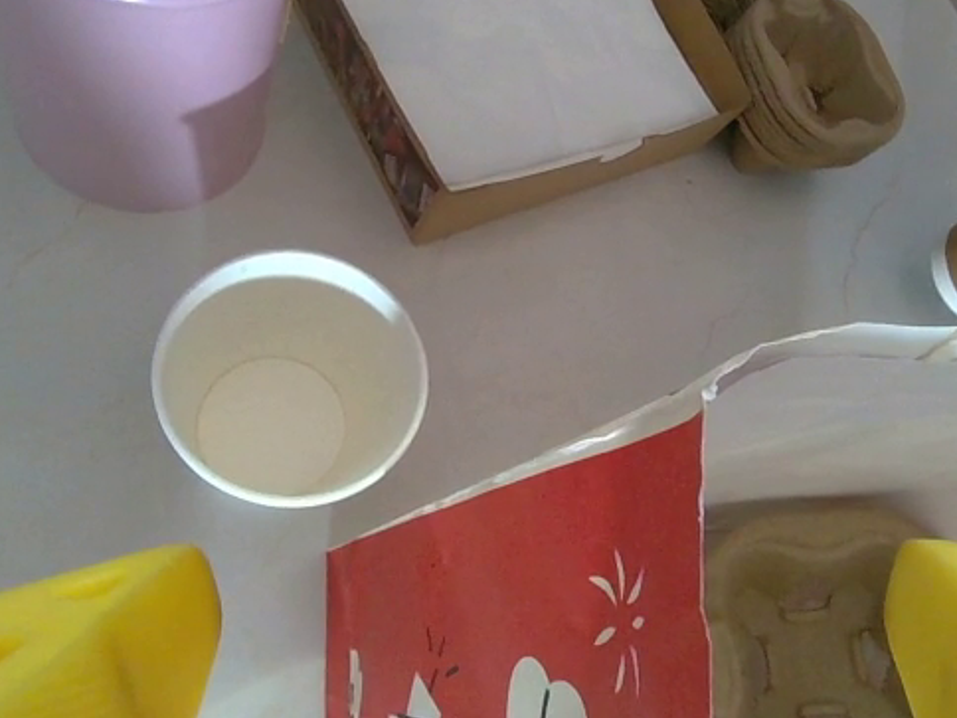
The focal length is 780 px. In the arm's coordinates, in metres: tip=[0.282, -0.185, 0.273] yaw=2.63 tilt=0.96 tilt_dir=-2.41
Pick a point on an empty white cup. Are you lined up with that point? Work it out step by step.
Empty white cup: at (291, 378)
Going straight down, the gripper lands at: (282, 639)
Gap right in the picture ≈ -0.009 m
Gap up in the picture ≈ 0.106 m
Picture right, in the arm's axes = (cos(yaw), sin(yaw)) = (cos(2.63), sin(2.63)) = (-0.872, 0.490)
Picture up, in the arm's axes = (-sin(yaw), cos(yaw)) = (-0.490, -0.872)
Move = gap right * picture right + gap up * picture up = -0.009 * (-0.872, 0.490) + 0.106 * (-0.490, -0.872) = (-0.044, -0.097) m
Target = tip + move = (0.282, -0.185) + (-0.044, -0.097) = (0.238, -0.282) m
Length of the move = sqrt((-0.044)^2 + (-0.097)^2) = 0.107 m
Lined up (within 0.02 m)? 0.107 >= 0.02, so no
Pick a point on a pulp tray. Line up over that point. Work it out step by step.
Pulp tray: at (795, 653)
Going straight down, the gripper lands at: (282, 639)
Gap right in the picture ≈ 0.199 m
Gap up in the picture ≈ -0.007 m
Picture right, in the arm's axes = (cos(yaw), sin(yaw)) = (cos(2.63), sin(2.63)) = (-0.872, 0.490)
Picture up, in the arm's axes = (-sin(yaw), cos(yaw)) = (-0.490, -0.872)
Move = gap right * picture right + gap up * picture up = 0.199 * (-0.872, 0.490) + (-0.007) * (-0.490, -0.872) = (-0.170, 0.104) m
Target = tip + move = (0.282, -0.185) + (-0.170, 0.104) = (0.112, -0.081) m
Length of the move = sqrt((-0.170)^2 + 0.104^2) = 0.199 m
Lined up already (within 0.02 m)? 0.199 >= 0.02, so no
